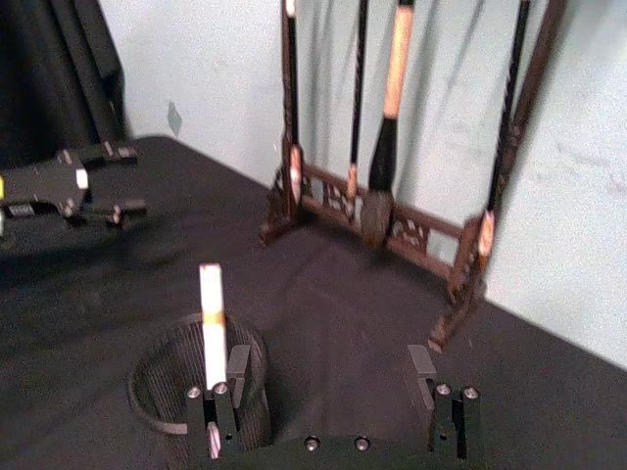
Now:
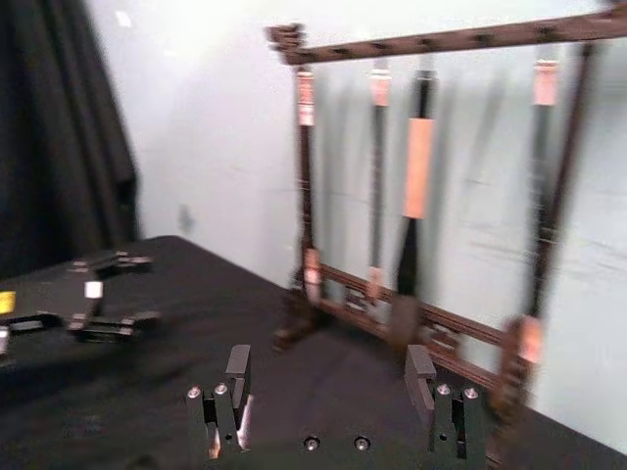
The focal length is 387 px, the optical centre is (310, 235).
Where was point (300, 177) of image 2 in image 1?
[285, 73]
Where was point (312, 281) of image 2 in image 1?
[293, 179]
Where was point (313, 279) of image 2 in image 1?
[295, 177]
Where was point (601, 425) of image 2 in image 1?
[537, 308]
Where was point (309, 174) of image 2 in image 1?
[291, 68]
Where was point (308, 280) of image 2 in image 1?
[290, 178]
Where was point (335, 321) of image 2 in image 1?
[314, 217]
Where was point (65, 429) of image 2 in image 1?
[70, 304]
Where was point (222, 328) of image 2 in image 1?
[210, 222]
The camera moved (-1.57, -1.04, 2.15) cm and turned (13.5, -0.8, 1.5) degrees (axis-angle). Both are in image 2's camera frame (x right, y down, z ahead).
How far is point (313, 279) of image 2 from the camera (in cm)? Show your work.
Same point in image 1: (295, 177)
Lens distortion: small
Corrected for the turn = (295, 177) rotated by (-13.5, 0.8, -1.5) degrees = (300, 269)
Parallax in x = 300 - 313 = -13 px
Pixels from centre = 300 - 310 = -10 px
Depth = (focal length * move right - pixels from centre * move ahead) / parallax = (387 * (-1.57) - (-10) * 2.15) / (-13) = (-607.59 - (-21.5)) / (-13) = -586.09 / (-13) = 45.1 cm
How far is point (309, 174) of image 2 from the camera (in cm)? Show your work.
Same point in image 1: (291, 68)
Lens distortion: small
Corrected for the turn = (291, 68) rotated by (-13.5, 0.8, -1.5) degrees = (295, 168)
Parallax in x = 295 - 309 = -14 px
Pixels from centre = 295 - 310 = -15 px
Depth = (focal length * move right - pixels from centre * move ahead) / parallax = (387 * (-1.57) - (-15) * 2.15) / (-14) = (-607.59 - (-32.25)) / (-14) = -575.34 / (-14) = 41.1 cm
